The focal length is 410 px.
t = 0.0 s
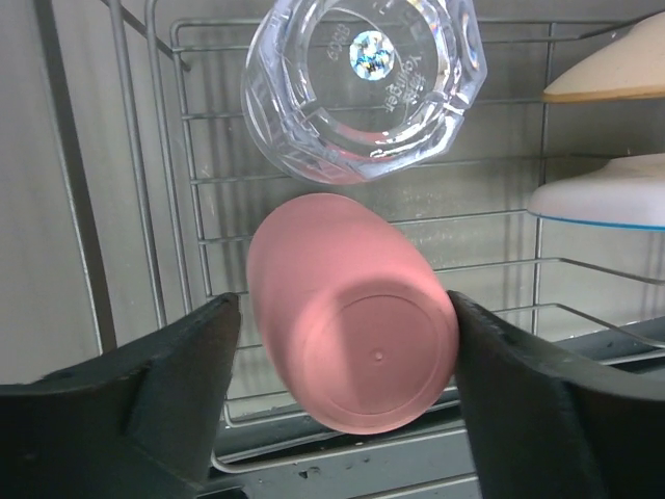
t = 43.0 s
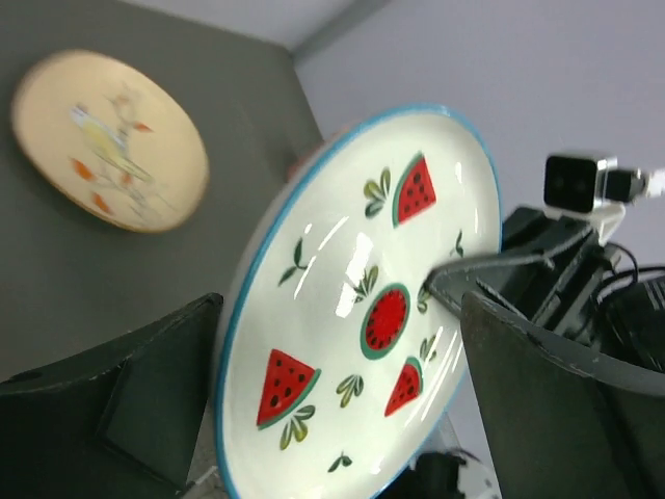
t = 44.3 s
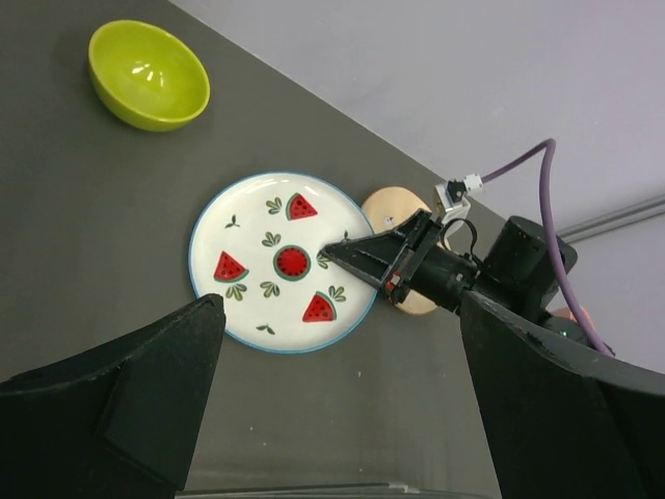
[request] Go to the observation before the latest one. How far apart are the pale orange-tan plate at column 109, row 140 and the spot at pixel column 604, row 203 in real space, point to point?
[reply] 47 centimeters.
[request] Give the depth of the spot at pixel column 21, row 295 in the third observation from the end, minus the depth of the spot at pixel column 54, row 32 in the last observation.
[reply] -19 centimeters.
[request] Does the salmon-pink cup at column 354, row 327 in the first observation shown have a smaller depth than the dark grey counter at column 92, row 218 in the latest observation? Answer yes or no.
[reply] Yes.
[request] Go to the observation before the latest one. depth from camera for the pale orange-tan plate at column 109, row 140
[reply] 44 centimeters.
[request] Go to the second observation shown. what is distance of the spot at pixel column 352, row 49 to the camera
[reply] 78 centimeters.
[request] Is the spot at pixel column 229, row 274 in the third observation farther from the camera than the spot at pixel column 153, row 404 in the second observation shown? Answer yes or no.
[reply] Yes.
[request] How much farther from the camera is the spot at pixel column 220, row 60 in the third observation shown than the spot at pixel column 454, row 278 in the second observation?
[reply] 29 centimeters.
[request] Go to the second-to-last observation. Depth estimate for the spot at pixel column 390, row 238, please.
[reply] 19 centimeters.
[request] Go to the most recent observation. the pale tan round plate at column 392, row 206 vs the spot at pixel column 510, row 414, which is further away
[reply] The pale tan round plate at column 392, row 206.
